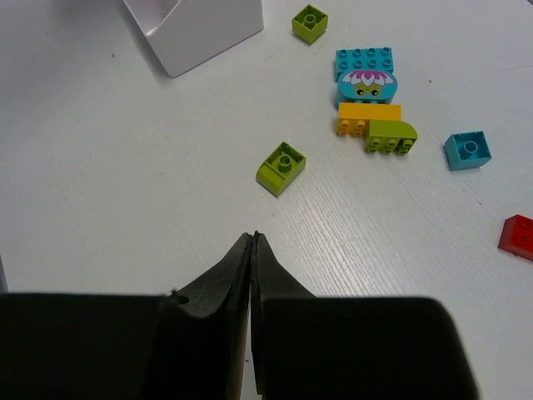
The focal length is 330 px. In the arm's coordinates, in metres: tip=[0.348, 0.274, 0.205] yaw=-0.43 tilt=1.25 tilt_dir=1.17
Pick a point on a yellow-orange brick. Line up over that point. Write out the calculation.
Yellow-orange brick: at (356, 116)
Where the gripper would land: (276, 288)
Error right in the picture ~ 0.086 m
Error up in the picture ~ 0.170 m
Picture right, in the arm's axes = (cos(yaw), sin(yaw)) = (cos(-0.43), sin(-0.43)) = (0.909, -0.417)
Picture up, in the arm's axes = (-sin(yaw), cos(yaw)) = (0.417, 0.909)
Move = error right * picture right + error up * picture up = 0.086 * (0.909, -0.417) + 0.170 * (0.417, 0.909) = (0.149, 0.119) m
Goal = tip + move = (0.348, 0.274) + (0.149, 0.119) = (0.497, 0.393) m
Length of the move = sqrt(0.149**2 + 0.119**2) = 0.191 m
Lined up already (within 0.02 m)? 0.191 >= 0.02, so no
